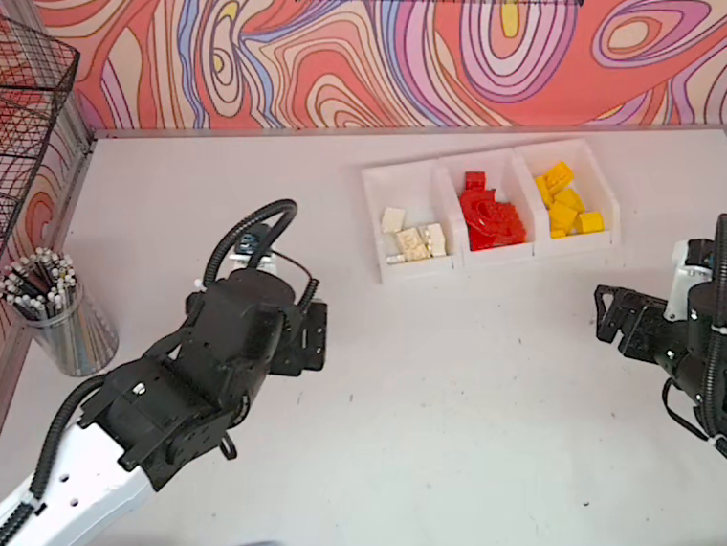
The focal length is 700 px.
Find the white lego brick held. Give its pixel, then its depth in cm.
(411, 243), 106.8 cm
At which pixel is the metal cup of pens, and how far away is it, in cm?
(42, 287), 85.4 cm
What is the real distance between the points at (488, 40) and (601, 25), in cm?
18.3
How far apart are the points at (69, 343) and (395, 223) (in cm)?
48.6
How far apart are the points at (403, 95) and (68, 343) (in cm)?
66.9
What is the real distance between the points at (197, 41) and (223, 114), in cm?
15.5
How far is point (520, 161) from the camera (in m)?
1.101
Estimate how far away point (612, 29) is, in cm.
114.9
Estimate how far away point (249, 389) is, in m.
0.568
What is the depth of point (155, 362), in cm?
53.0
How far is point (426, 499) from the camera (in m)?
0.846
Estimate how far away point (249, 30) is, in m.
1.134
